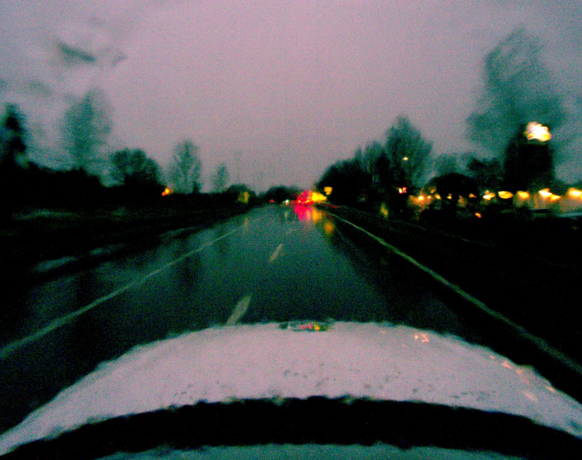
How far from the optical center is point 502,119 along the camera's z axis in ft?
33.7

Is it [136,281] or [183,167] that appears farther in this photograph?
[183,167]

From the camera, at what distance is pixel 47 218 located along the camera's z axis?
42.6 metres

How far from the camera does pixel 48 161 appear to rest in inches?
603

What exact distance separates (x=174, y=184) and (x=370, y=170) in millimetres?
18555

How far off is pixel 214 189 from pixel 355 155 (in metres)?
22.2

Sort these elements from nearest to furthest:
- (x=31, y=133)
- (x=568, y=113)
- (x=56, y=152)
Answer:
(x=568, y=113)
(x=56, y=152)
(x=31, y=133)

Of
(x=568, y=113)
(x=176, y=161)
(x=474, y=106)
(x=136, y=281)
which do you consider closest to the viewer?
(x=136, y=281)

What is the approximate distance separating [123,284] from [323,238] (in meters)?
43.3

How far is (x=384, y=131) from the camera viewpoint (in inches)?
863

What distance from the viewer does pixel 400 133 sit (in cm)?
2114

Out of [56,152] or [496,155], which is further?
[56,152]

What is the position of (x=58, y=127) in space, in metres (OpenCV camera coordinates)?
(-11.38, -4.99, 16.14)

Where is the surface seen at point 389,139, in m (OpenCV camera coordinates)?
(6.63, -6.01, 21.50)

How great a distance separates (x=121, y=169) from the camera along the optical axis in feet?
55.8

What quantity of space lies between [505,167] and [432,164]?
39.6 feet

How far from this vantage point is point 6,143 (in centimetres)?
3247

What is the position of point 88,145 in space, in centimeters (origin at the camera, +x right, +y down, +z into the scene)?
(-981, -411, 1608)

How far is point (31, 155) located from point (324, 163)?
3453 centimetres

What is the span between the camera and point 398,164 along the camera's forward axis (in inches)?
831

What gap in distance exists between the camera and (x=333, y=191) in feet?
157

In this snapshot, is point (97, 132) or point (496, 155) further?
point (97, 132)

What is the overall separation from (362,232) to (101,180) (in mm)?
13041
